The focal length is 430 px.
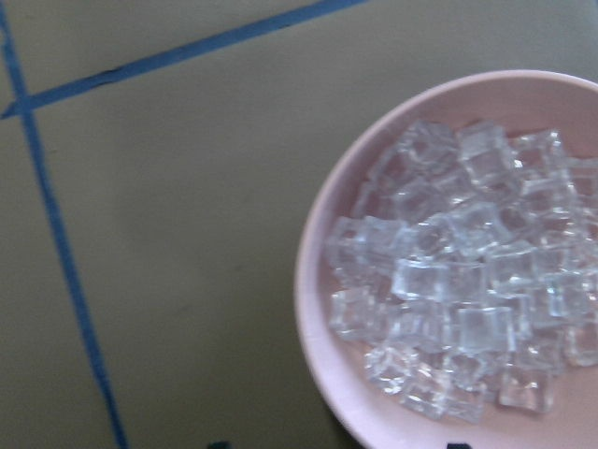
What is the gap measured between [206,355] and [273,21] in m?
0.240

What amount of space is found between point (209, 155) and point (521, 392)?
0.248m

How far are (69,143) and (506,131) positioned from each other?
28.7cm

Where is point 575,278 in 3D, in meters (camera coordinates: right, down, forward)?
(0.155, 0.031, 0.242)

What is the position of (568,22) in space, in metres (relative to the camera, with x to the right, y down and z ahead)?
(0.184, -0.137, 0.295)

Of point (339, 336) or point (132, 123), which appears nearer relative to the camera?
point (339, 336)

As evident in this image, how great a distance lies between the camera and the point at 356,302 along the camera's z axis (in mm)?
254

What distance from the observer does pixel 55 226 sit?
307mm

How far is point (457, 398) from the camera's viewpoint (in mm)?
253

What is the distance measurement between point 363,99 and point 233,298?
0.166 m

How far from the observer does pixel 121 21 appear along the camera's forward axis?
0.303 meters

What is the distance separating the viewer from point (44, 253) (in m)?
0.308

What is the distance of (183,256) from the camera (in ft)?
1.002

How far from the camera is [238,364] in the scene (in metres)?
0.307

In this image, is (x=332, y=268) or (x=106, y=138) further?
(x=106, y=138)

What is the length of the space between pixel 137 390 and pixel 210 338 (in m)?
0.065

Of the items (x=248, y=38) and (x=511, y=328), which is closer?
(x=511, y=328)

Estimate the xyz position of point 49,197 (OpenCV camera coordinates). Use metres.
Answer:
(-0.179, -0.018, 0.307)

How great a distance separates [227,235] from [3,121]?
180mm

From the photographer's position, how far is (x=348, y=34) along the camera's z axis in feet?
0.981

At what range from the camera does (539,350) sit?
0.248 m
